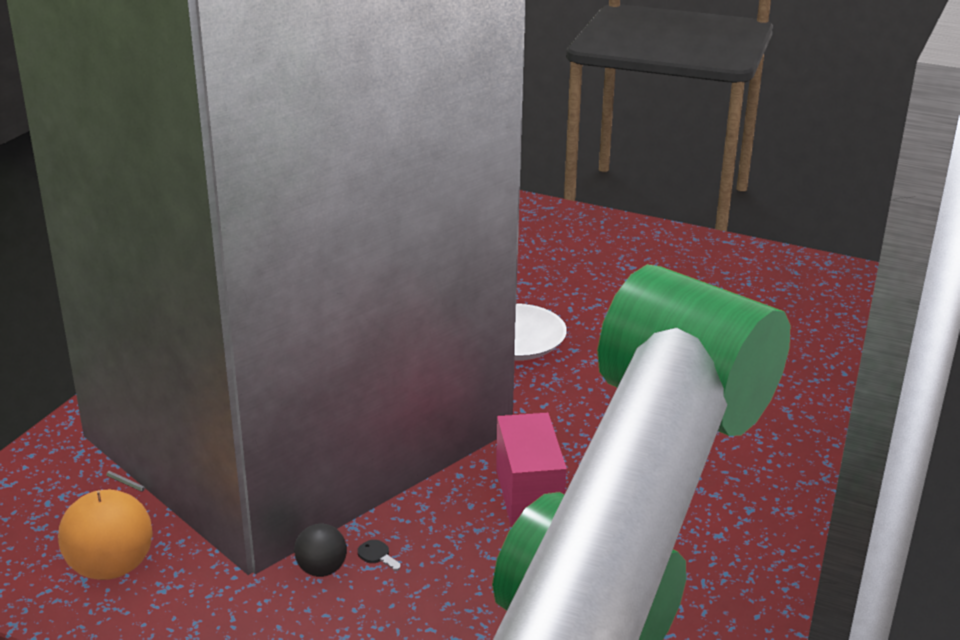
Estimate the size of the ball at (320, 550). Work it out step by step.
Physical size ≈ 4.3 cm
Edge pixels: (320, 524), (320, 576)
Apparent size = 576 - 524 = 52 px
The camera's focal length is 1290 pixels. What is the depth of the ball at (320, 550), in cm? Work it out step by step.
Depth = focal length · physical size / apparent size = 1290 · 4.3 / 52 = 106.7 cm
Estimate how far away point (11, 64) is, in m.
3.622
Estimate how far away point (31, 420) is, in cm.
249.0
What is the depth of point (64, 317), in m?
1.189
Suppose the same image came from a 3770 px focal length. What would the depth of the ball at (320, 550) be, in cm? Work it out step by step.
Depth = focal length · physical size / apparent size = 3770 · 4.3 / 52 = 311.8 cm
